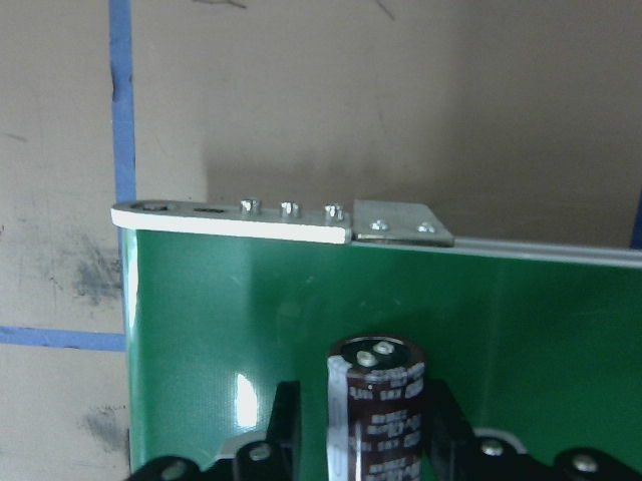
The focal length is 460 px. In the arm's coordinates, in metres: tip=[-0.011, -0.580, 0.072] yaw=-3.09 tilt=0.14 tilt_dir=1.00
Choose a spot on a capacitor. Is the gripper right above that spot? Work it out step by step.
Capacitor: at (375, 371)
Where the gripper would land: (359, 408)
Error right in the picture ≈ 0.005 m
Error up in the picture ≈ 0.025 m
Picture right, in the arm's axes = (cos(yaw), sin(yaw)) = (cos(-3.09), sin(-3.09)) = (-0.999, -0.052)
Picture up, in the arm's axes = (-sin(yaw), cos(yaw)) = (0.052, -0.999)
Move = error right × picture right + error up × picture up = 0.005 × (-0.999, -0.052) + 0.025 × (0.052, -0.999) = (-0.004, -0.025) m
New position = tip + move = (-0.011, -0.580) + (-0.004, -0.025) = (-0.015, -0.605) m
Length of the move = √((-0.004)² + (-0.025)²) = 0.025 m
Lined up (within 0.02 m)? 0.025 ≥ 0.02, so no
